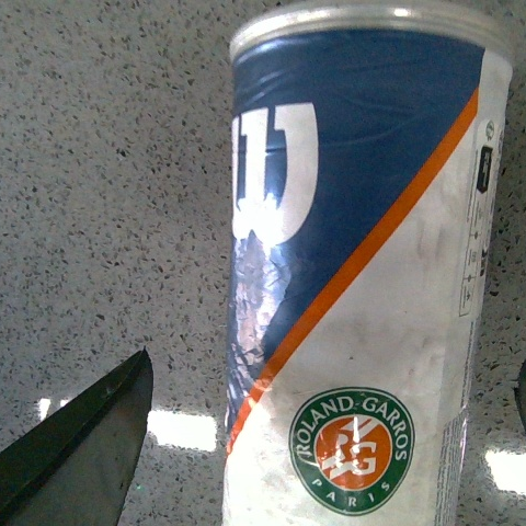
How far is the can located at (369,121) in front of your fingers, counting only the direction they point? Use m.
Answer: 0.012 meters
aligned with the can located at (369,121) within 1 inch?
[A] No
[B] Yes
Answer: A
